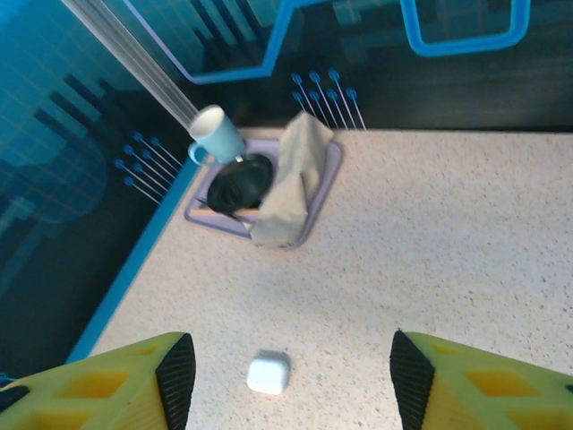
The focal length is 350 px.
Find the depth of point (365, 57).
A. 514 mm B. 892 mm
A.

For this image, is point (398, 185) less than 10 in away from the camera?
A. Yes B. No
B.

